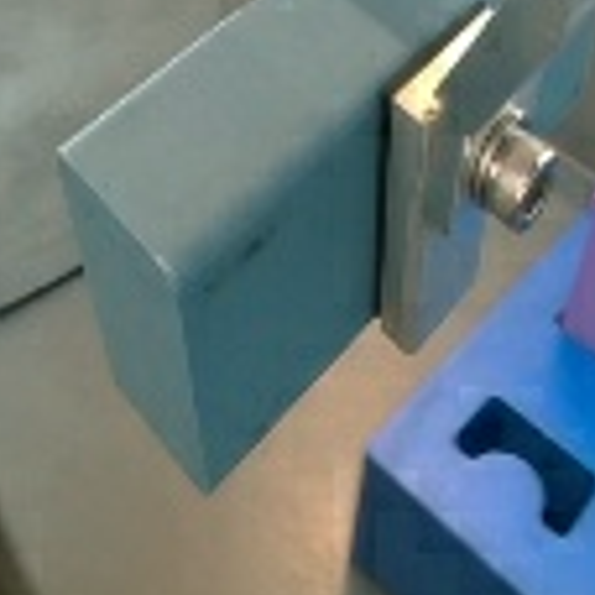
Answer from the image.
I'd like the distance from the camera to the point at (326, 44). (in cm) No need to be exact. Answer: around 14 centimetres
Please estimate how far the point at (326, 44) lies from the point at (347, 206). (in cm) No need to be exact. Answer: around 2 centimetres
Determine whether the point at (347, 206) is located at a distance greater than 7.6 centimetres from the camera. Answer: yes
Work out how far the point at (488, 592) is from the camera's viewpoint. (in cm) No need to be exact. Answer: around 28 centimetres
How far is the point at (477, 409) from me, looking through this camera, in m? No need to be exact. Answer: around 0.32 metres
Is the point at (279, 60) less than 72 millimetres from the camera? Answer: no
